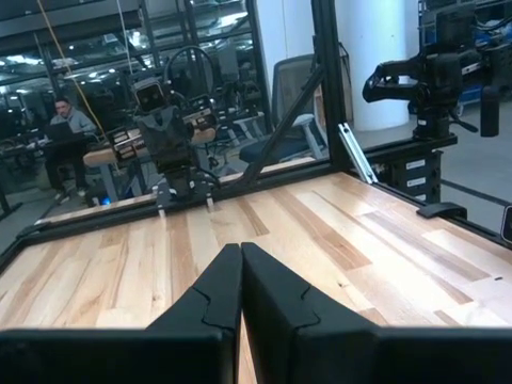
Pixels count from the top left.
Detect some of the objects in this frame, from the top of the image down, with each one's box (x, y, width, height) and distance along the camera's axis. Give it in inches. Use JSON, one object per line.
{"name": "white pillar", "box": [346, 0, 63, 130], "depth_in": 140.6}
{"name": "gray office chair", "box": [239, 54, 87, 109], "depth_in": 89.9}
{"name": "laptop", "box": [45, 122, 33, 20], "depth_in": 147.9}

